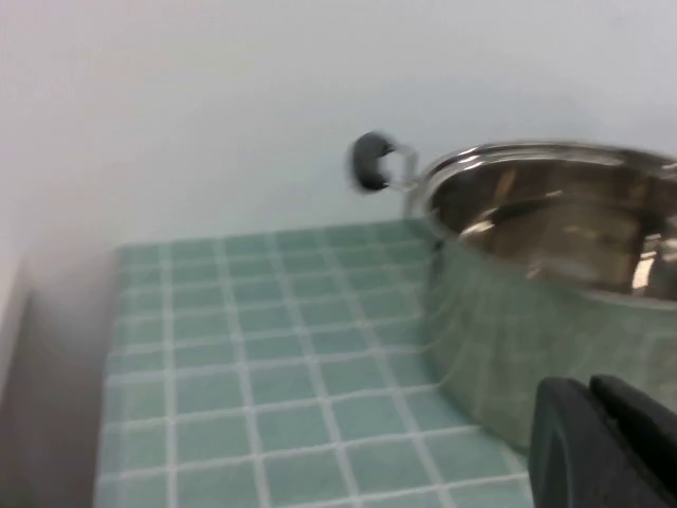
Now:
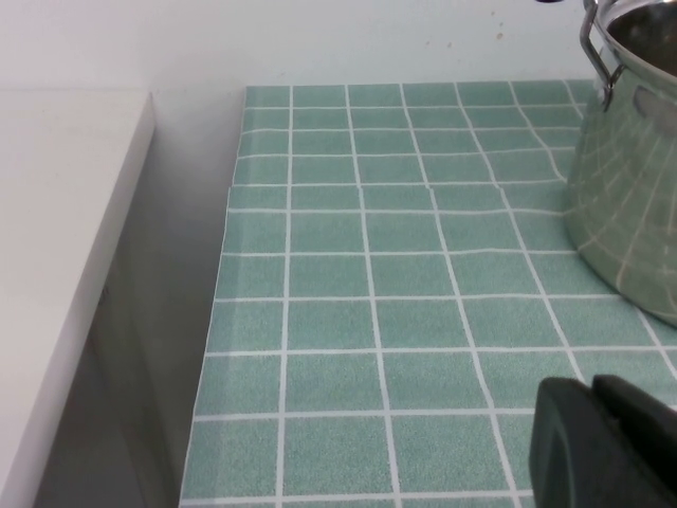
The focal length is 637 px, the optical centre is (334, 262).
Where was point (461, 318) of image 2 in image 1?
[343, 466]
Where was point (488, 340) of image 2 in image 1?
[369, 486]
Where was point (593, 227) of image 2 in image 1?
[450, 364]
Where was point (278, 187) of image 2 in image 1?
[158, 348]
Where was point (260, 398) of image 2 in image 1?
out of view
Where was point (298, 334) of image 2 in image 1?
[187, 503]
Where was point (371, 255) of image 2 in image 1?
[254, 410]
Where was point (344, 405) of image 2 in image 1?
out of view
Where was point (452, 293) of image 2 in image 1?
[332, 442]
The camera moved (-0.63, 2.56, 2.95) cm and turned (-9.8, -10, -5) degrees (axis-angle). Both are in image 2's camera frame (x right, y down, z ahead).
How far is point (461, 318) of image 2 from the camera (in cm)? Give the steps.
Same point in image 1: (343, 466)
Lens distortion: small
With the camera's turn undone = (343, 466) rotated by (9.8, 10, 5) degrees = (440, 358)
Shift in y = 358 − 318 = 40 px
Pixels from centre = 358 − 262 = 96 px
Depth = (focal length × move down − pixels from centre × move ahead) / shift = (637 × 2.56 − 96 × 2.95) / 40 = (1630.72 − 283.2) / 40 = 1347.52 / 40 = 33.7 cm
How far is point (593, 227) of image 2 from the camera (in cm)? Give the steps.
Same point in image 1: (450, 364)
Lens distortion: small
With the camera's turn undone = (450, 364) rotated by (9.8, 10, 5) degrees = (562, 271)
Shift in y = 271 − 227 = 44 px
Pixels from centre = 271 − 262 = 9 px
Depth = (focal length × move down − pixels from centre × move ahead) / shift = (637 × 2.56 − 9 × 2.95) / 44 = (1630.72 − 26.55) / 44 = 1604.17 / 44 = 36.5 cm
